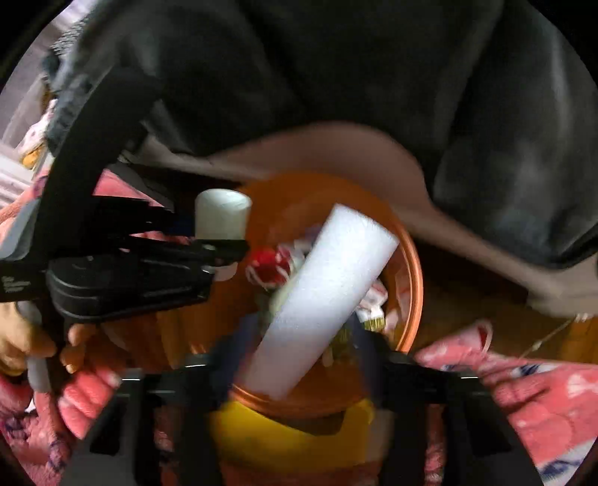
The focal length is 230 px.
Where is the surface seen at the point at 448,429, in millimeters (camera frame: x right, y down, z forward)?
(47, 54, 46)

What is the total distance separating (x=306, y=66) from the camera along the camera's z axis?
101mm

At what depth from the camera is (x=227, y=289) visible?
296mm

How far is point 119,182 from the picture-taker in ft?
0.62

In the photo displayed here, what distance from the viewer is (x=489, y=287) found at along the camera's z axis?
358 mm

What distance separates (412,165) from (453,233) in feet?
0.45

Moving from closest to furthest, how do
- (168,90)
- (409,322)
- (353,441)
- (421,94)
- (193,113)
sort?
(421,94) → (168,90) → (193,113) → (409,322) → (353,441)

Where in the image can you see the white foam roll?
(321,295)

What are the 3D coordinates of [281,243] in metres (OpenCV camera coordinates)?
(-0.031, -0.025, 0.363)

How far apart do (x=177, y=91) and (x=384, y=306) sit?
309 millimetres

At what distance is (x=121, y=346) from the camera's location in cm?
14.9

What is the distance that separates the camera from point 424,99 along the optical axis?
86mm

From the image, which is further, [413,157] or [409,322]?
[409,322]

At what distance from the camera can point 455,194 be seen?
0.10 metres

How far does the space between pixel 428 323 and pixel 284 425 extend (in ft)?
1.05

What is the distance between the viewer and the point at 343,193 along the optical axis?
0.701 feet

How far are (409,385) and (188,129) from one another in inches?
8.48

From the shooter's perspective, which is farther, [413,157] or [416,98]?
[413,157]
